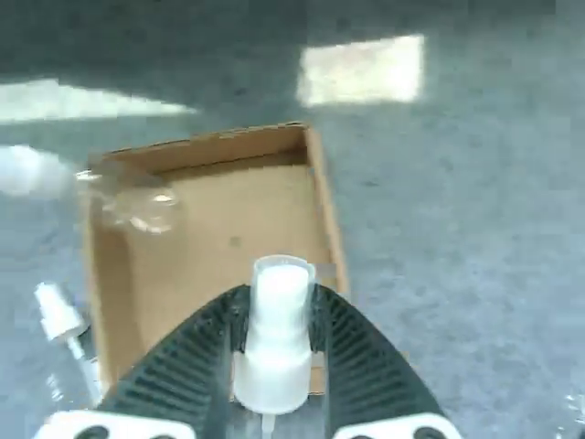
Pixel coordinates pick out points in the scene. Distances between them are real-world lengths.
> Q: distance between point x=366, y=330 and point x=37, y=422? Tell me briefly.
The distance of point x=366, y=330 from point x=37, y=422 is about 0.294 m.
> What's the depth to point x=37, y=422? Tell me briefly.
Point x=37, y=422 has a depth from the camera of 0.286 m.
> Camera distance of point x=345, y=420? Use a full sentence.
As far as I can tell, point x=345, y=420 is 0.080 m from the camera.
